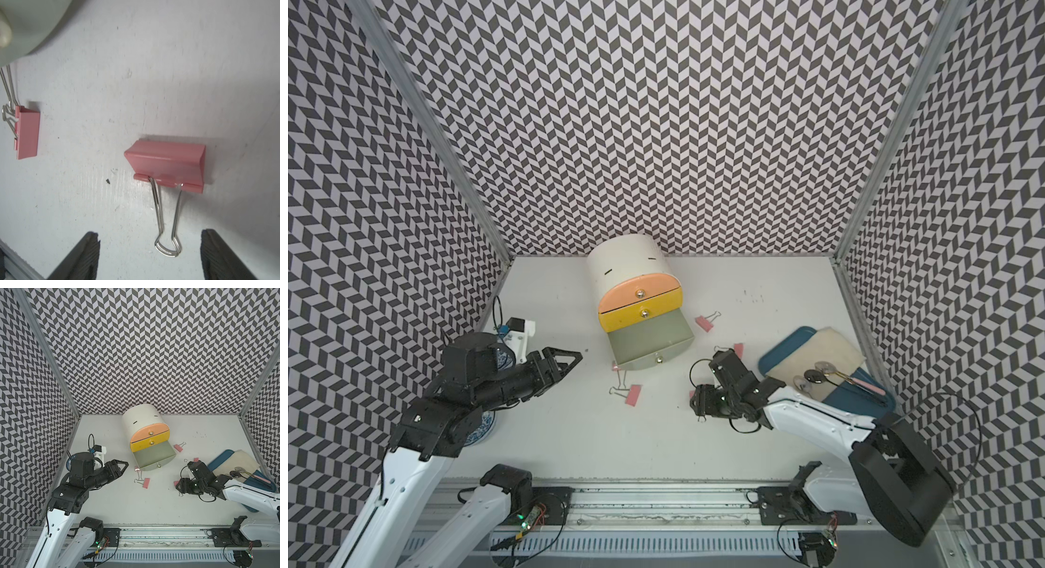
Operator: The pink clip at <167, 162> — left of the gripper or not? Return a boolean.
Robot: False
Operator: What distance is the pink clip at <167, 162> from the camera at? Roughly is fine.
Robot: I'd say 99 mm.
